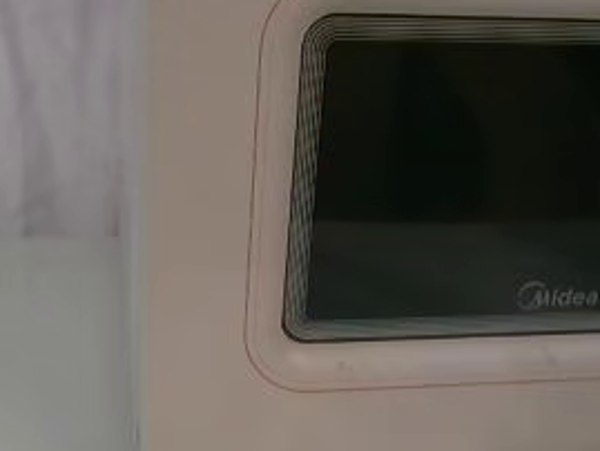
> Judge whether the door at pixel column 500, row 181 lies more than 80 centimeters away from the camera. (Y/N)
N
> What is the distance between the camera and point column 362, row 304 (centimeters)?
34.9 centimeters
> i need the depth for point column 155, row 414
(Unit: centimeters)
34.2 centimeters
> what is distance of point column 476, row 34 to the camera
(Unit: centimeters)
31.4 centimeters
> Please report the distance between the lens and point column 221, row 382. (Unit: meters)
0.342 meters
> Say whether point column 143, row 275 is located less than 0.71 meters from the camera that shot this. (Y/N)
Y
